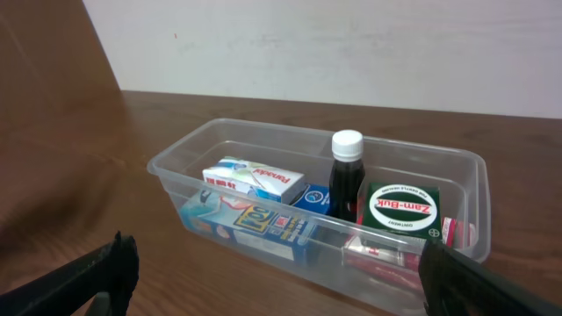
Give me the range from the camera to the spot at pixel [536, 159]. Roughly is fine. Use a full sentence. The depth of the spot at pixel [536, 159] is 15 in.
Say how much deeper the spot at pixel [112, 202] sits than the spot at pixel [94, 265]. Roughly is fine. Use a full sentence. Seen from the camera, the spot at pixel [112, 202] lies further off than the spot at pixel [94, 265] by about 14 in.
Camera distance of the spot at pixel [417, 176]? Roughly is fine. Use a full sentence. The spot at pixel [417, 176] has a depth from the camera of 11 in.
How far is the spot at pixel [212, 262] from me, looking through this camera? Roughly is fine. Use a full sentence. Relative to the camera, the spot at pixel [212, 262] sits at a depth of 12 in.
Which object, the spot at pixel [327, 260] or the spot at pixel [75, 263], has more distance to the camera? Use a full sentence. Between the spot at pixel [327, 260] and the spot at pixel [75, 263], the one lying at greater depth is the spot at pixel [327, 260].
